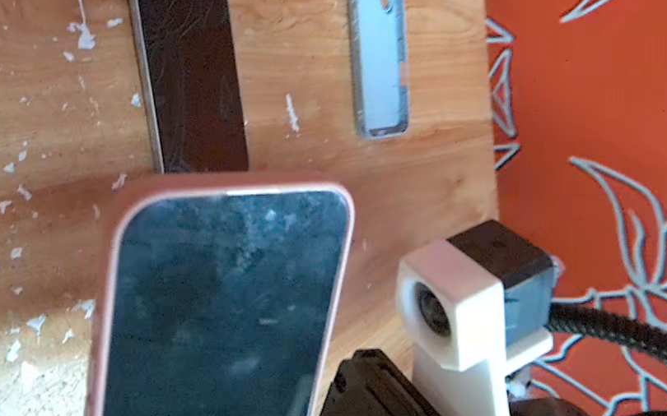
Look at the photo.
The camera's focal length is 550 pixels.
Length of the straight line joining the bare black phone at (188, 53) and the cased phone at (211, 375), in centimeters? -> 21.2 cm
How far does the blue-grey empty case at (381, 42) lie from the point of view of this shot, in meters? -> 0.500 m
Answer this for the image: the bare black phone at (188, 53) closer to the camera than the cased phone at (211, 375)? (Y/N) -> N
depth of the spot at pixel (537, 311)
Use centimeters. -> 21.3 cm
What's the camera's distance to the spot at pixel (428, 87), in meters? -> 0.583 m
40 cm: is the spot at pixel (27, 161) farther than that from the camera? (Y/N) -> N
